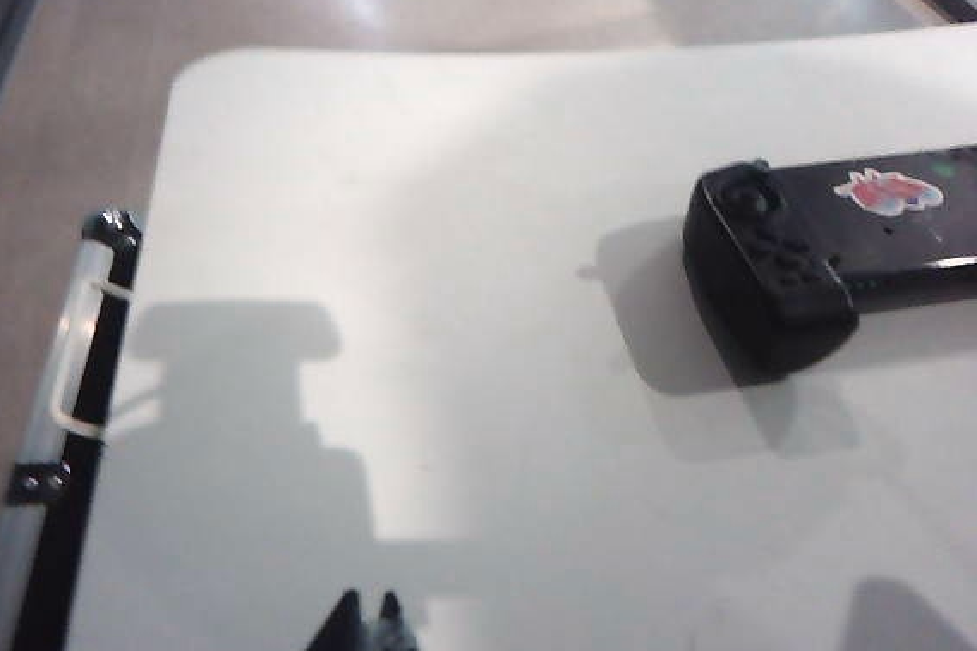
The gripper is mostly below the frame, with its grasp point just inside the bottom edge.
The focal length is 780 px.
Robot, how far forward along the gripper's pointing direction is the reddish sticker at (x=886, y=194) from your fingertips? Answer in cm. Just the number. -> 30.3
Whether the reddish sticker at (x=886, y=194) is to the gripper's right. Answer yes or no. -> Yes.
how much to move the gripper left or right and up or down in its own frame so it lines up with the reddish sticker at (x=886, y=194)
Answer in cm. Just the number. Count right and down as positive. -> [22.5, 5.8]
